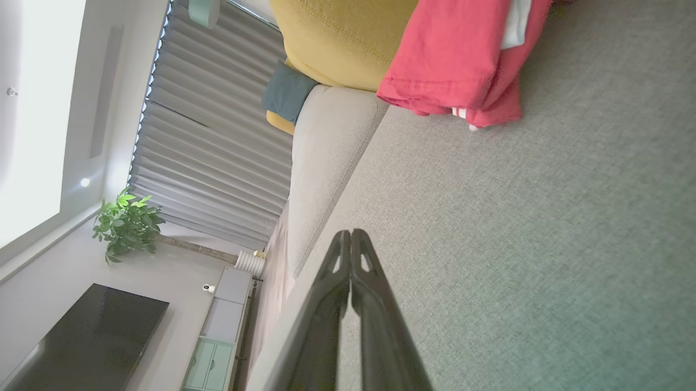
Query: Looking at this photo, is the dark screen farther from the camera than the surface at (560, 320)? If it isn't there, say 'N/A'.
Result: yes
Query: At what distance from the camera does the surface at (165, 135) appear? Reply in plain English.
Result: 3.38 meters, roughly.
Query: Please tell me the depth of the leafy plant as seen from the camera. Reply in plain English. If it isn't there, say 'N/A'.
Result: That's 2.91 meters.
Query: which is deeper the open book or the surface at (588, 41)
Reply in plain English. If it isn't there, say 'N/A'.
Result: N/A
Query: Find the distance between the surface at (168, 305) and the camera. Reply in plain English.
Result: The surface at (168, 305) sits about 2.62 meters away.
